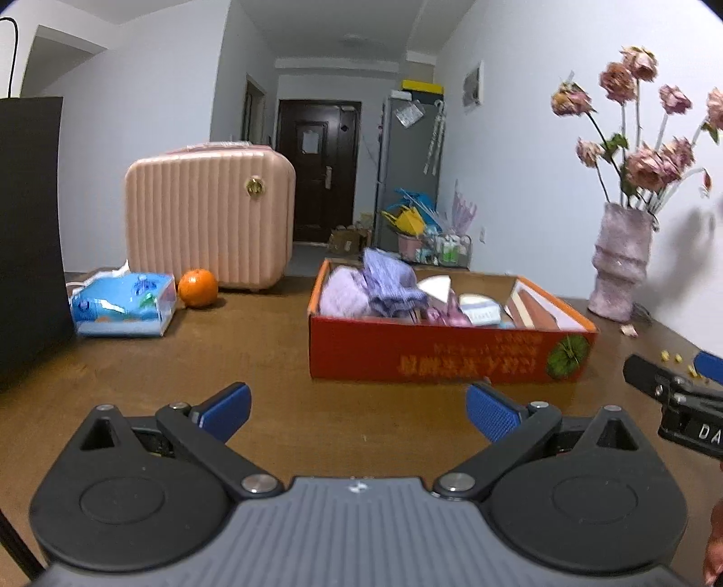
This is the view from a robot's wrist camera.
What distance separates the surface at (154, 307) from the camera (meters)? Format: JSON
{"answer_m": 0.36}
How far is the surface at (452, 22) from where the picture was taken (meters)? Format: JSON
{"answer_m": 2.16}
Please compare the surface at (123, 89) and the surface at (542, 176) and say which is nearer to the camera. Format: JSON
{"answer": "surface at (542, 176)"}
i need the depth for the surface at (358, 23)
In meters, please. Format: JSON
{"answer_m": 2.63}
